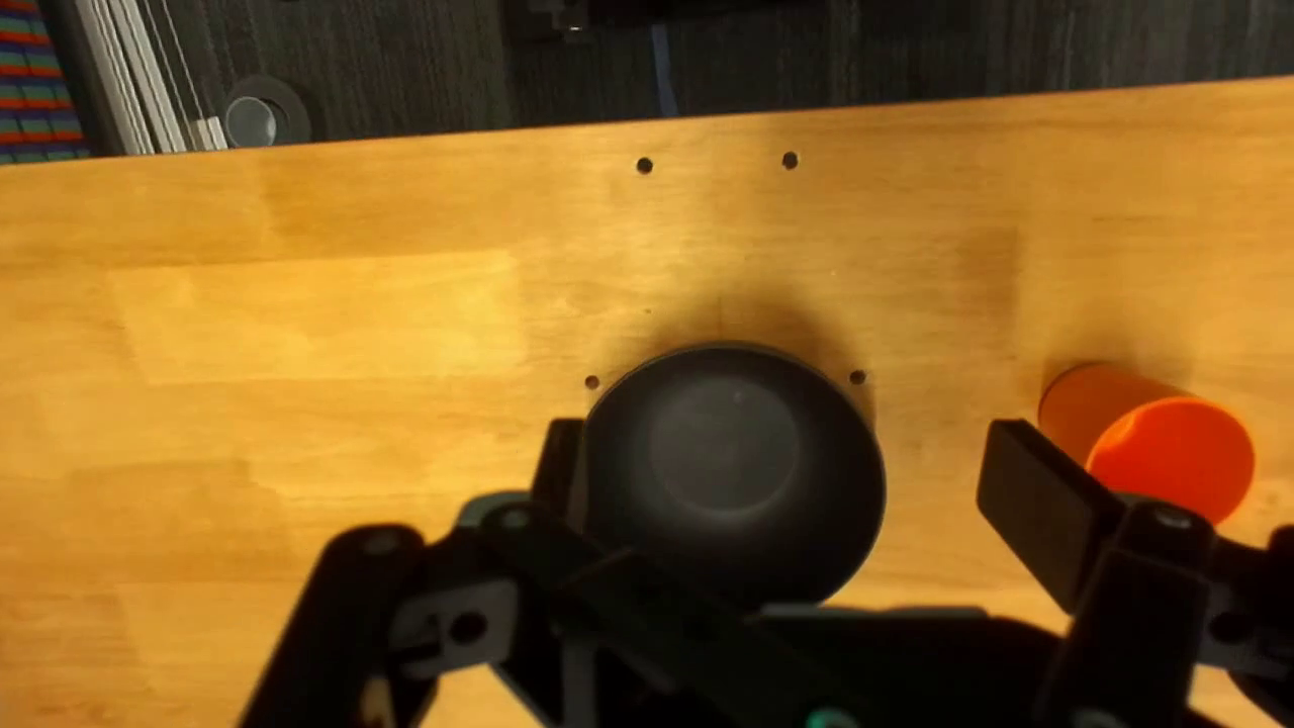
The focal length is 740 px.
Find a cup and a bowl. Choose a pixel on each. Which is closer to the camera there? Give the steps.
Cup: pixel (1173, 455), depth ≈ 39.9 cm
Bowl: pixel (723, 445), depth ≈ 46.3 cm
Comparison: 39.9 < 46.3
Closer: cup
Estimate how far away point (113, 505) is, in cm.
52.8
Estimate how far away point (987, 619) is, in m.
0.096
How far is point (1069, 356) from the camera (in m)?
0.427
